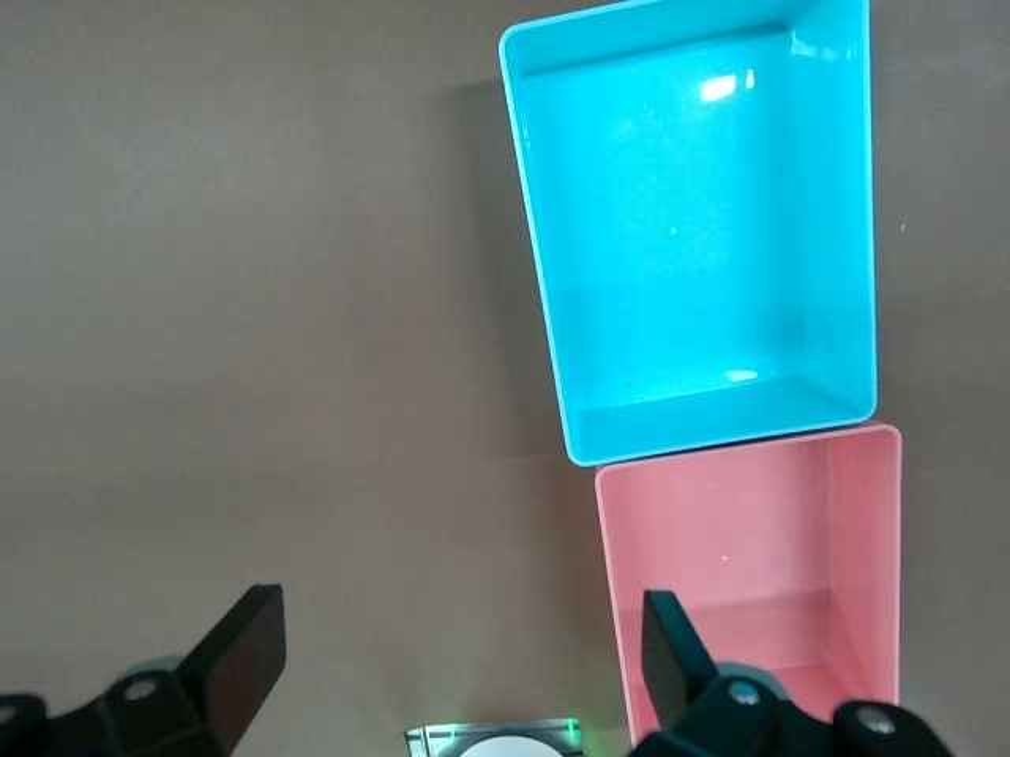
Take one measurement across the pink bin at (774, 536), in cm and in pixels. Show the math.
Actual span ≈ 25.7 cm
Edge pixels: (613, 602), (898, 564)
Span in pixels = √((898 - 613)² + (602 - 564)²) = 288 px
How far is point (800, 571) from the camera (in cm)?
61.5
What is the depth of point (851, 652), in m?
0.601
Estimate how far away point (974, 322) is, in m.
0.542
